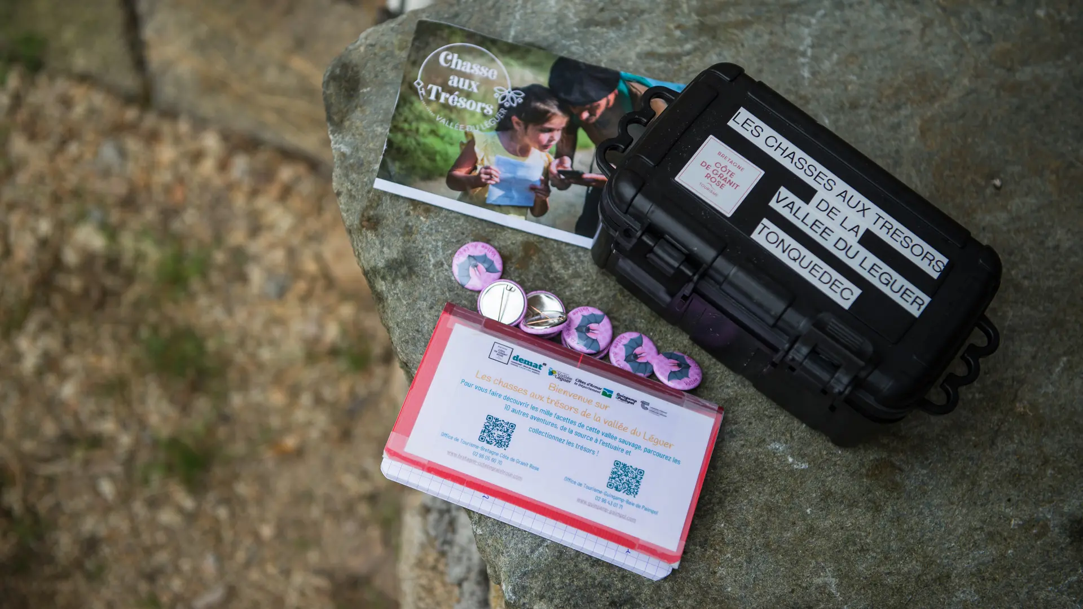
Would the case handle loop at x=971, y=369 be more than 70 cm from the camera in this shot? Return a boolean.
False

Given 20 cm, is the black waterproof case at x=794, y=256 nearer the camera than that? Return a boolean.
False

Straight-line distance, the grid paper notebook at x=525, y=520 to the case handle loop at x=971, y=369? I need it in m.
Just about 0.216 m.

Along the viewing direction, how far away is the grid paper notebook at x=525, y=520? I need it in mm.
That's 474 mm.

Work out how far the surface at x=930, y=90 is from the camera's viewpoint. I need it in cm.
55.2 cm or so.

